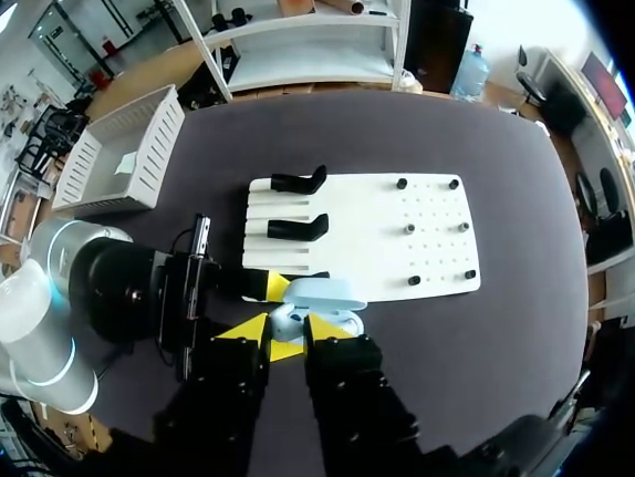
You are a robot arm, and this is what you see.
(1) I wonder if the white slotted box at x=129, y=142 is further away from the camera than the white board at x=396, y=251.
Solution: yes
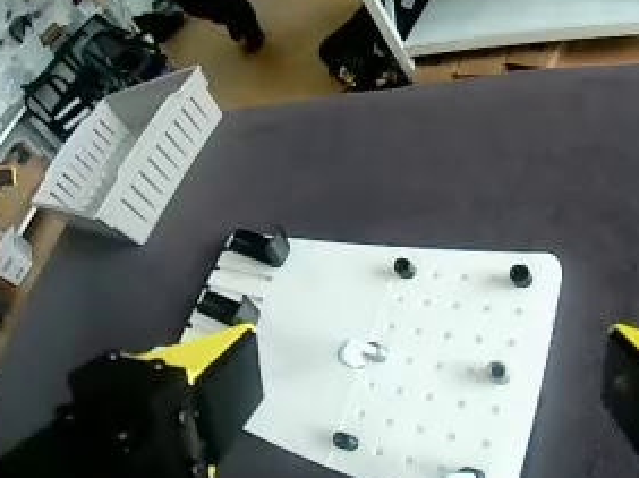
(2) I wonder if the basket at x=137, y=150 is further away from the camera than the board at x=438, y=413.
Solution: yes
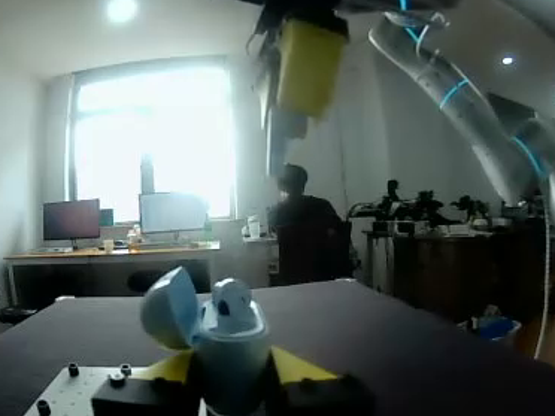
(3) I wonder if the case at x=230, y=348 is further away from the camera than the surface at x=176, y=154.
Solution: no
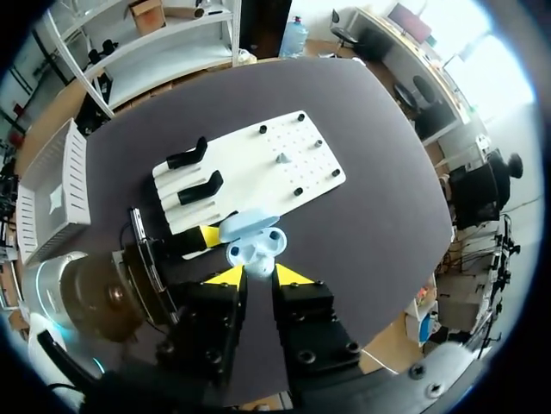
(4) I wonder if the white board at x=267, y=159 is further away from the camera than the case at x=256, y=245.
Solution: yes
